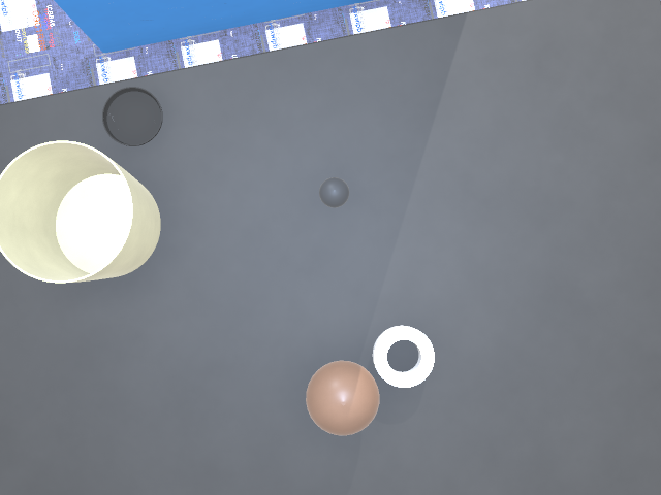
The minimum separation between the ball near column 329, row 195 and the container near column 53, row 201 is 15.3 cm.
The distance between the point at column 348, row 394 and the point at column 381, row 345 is 6.8 cm.
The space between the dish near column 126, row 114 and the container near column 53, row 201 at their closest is 2.6 cm.
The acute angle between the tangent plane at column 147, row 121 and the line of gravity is 90 deg.
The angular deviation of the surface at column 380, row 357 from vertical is 90 deg.
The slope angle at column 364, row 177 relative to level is 0 deg.
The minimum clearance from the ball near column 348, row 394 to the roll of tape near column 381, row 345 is 0.8 cm.
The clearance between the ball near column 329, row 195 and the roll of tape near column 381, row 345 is 12.5 cm.
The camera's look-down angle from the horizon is 87 deg.
